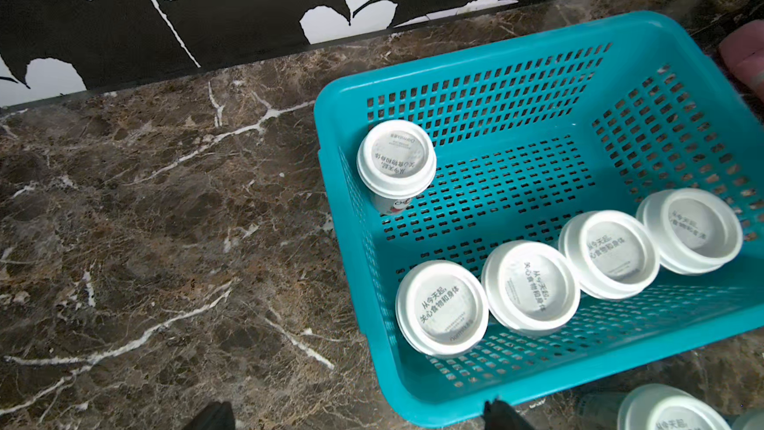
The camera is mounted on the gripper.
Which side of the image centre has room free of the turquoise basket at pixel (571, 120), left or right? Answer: left
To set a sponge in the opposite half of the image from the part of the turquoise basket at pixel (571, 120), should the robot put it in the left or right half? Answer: left
